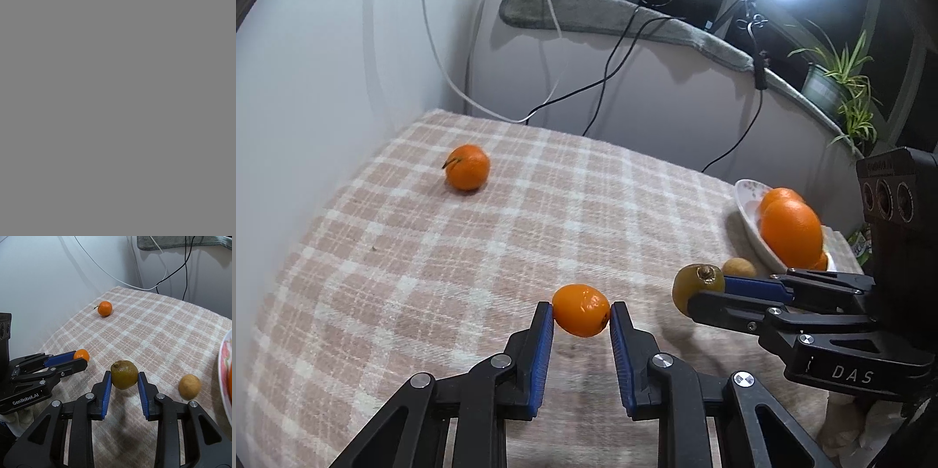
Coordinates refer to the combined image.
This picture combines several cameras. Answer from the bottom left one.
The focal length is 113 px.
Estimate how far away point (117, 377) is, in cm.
10.9
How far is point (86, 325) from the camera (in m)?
0.270
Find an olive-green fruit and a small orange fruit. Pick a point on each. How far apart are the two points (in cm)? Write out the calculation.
Olive-green fruit: pixel (124, 373), depth: about 10.9 cm
Small orange fruit: pixel (81, 354), depth: about 16.0 cm
Offset across the image: about 6.5 cm
Depth offset = 16.0 - 10.9 = 5.1 cm
Total distance = sqrt(offset across the image^2 + depth offset^2) = sqrt(6.5^2 + 5.1^2) = 8.3 cm
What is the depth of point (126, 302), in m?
0.282
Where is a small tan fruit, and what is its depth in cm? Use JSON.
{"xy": [189, 386], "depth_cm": 10.2}
